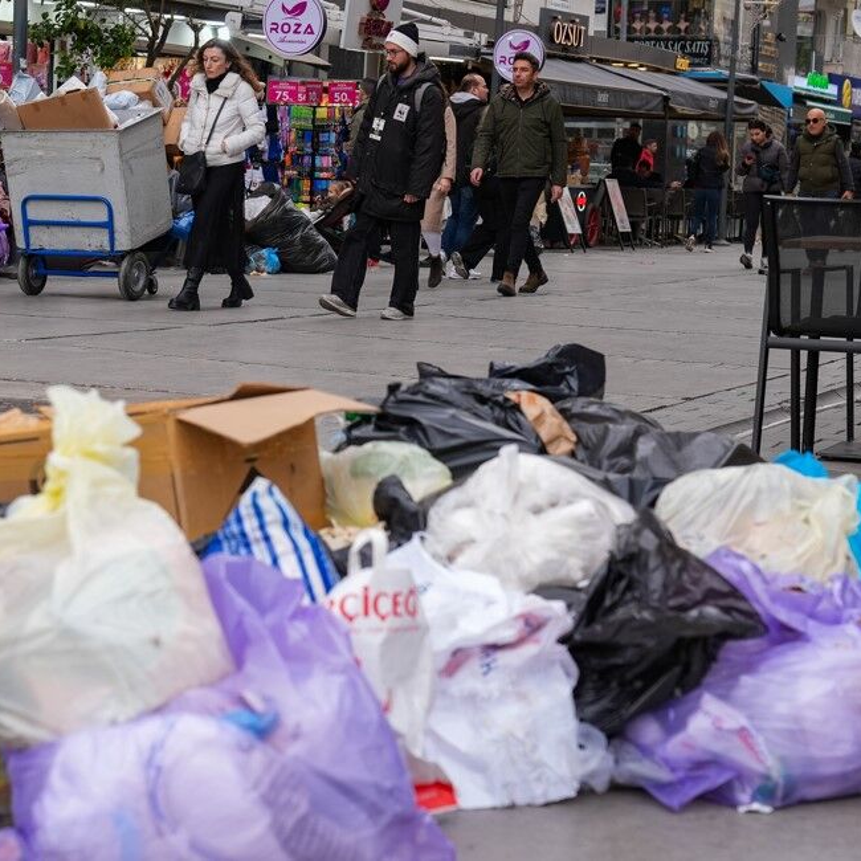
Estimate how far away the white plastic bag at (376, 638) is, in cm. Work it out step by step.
Opposite edges: (372, 528), (414, 748)
Actual size: about 39.2 cm
Size in the image = sqrt((414 - 372)^2 + (748 - 528)^2) = 224 px
Focal length: about 1910 px
Depth = focal length * actual size / size in the image = 1910 * 39.2 / 224 = 334.2 cm
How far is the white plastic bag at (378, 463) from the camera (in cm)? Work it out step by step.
Opposite edges: (325, 501), (449, 470)
Actual size: about 30.9 cm
Size in the image = sqrt((449 - 325)^2 + (501 - 470)^2) = 128 px
Depth = focal length * actual size / size in the image = 1910 * 30.9 / 128 = 461.1 cm
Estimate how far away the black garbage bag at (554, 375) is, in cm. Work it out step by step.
Opposite edges: (487, 375), (606, 369)
Actual size: about 36.2 cm
Size in the image = sqrt((606 - 487)^2 + (375 - 369)^2) = 119 px
Depth = focal length * actual size / size in the image = 1910 * 36.2 / 119 = 581.0 cm
